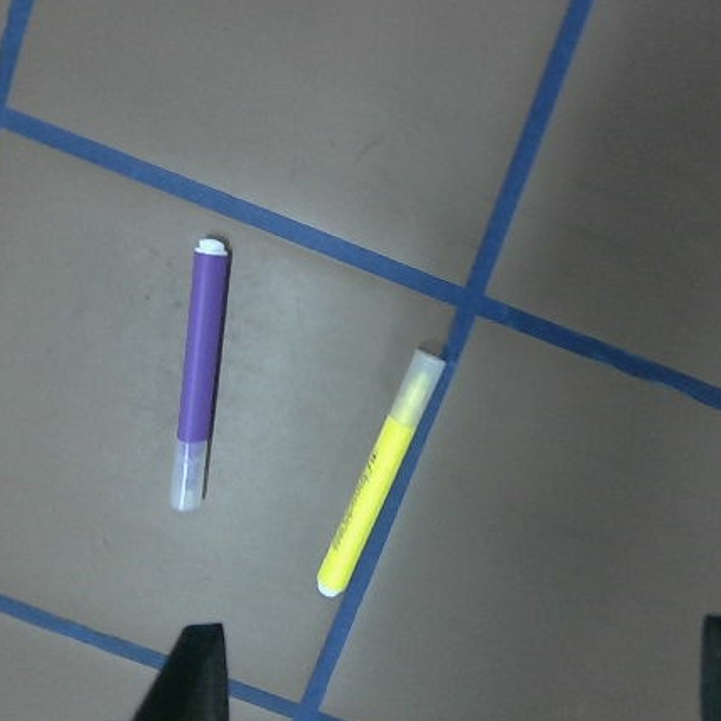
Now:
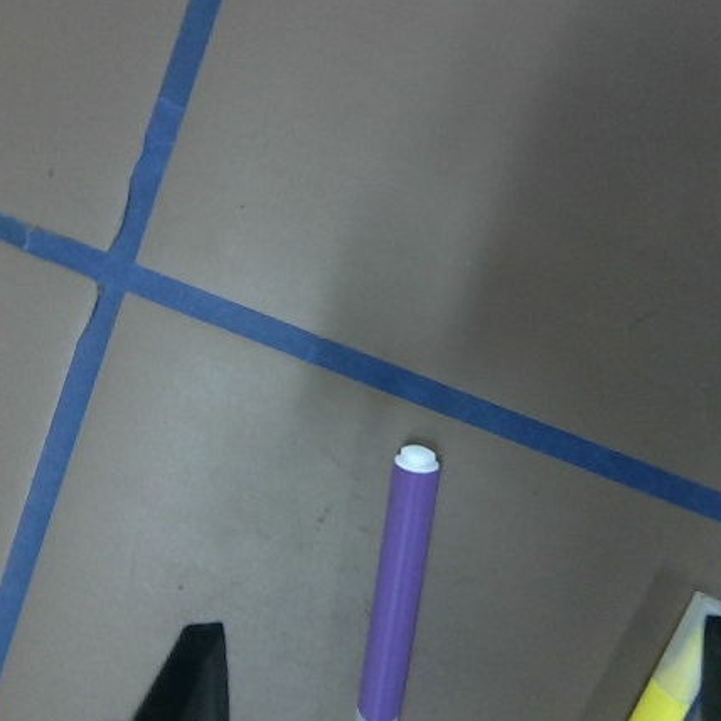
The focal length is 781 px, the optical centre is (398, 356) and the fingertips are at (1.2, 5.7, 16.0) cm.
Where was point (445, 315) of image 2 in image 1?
[230, 144]
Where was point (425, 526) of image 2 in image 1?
[219, 295]
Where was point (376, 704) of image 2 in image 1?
[188, 427]
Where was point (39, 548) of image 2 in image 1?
out of view
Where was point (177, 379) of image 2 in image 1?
[39, 193]
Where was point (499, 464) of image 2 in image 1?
[273, 254]
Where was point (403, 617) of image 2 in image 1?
[205, 363]
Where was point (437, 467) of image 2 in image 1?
[226, 253]
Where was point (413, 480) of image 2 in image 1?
[207, 260]
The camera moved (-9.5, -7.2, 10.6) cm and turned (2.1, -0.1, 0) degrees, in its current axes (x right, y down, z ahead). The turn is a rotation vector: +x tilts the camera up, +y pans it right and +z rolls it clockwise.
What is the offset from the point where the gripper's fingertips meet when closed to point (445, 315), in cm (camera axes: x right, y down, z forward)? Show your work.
Match in image 1: (230, 144)
Lens distortion: small
Corrected for the turn = (230, 144) rotated by (-2.1, 0.1, 0) degrees = (233, 175)
Parallax in x = 233 - 445 = -212 px
Pixels from centre = 233 - 398 = -165 px
Depth = (focal length * move right - pixels from centre * move ahead) / parallax = (781 * (-9.5) - (-165) * 10.6) / (-212) = (-7419.5 - (-1749)) / (-212) = -5670.5 / (-212) = 26.7 cm
Right of the camera = (x - centre x) * depth / focal length = (445 - 398) * 26.7 / 781 = 1.6 cm
Down from the camera = (y - centre y) * depth / focal length = (315 - 356) * 26.7 / 781 = -1.4 cm
Offset = (right, down, depth) - fingertips = (1.6, -1.4, 26.7) - (1.2, 5.7, 16.0) = (0.4, -7.1, 10.7) cm
Between the fingers? no
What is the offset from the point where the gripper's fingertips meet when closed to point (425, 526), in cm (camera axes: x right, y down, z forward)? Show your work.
Match in image 1: (219, 295)
Lens distortion: small
Corrected for the turn = (219, 295) rotated by (-2.1, 0.1, 0) degrees = (221, 324)
Parallax in x = 221 - 425 = -204 px
Pixels from centre = 221 - 398 = -177 px
Depth = (focal length * move right - pixels from centre * move ahead) / parallax = (781 * (-9.5) - (-177) * 10.6) / (-204) = (-7419.5 - (-1876.2)) / (-204) = -5543.3 / (-204) = 27.2 cm
Right of the camera = (x - centre x) * depth / focal length = (425 - 398) * 27.2 / 781 = 0.9 cm
Down from the camera = (y - centre y) * depth / focal length = (526 - 356) * 27.2 / 781 = 5.9 cm
Offset = (right, down, depth) - fingertips = (0.9, 5.9, 27.2) - (1.2, 5.7, 16.0) = (-0.3, 0.2, 11.2) cm
Between the fingers? no
